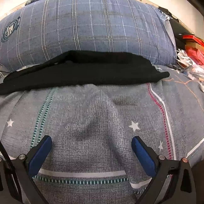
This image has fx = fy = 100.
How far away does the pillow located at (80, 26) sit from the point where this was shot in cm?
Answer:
around 34 cm
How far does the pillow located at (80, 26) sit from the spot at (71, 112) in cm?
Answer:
around 42 cm
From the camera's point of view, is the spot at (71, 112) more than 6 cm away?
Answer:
yes
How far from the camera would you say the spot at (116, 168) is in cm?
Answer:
around 9 cm
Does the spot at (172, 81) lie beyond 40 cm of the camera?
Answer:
no
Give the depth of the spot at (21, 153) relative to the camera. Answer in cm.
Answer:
around 8 cm
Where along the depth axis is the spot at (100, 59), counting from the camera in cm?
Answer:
around 27 cm
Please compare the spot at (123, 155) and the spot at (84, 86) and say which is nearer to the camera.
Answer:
the spot at (123, 155)
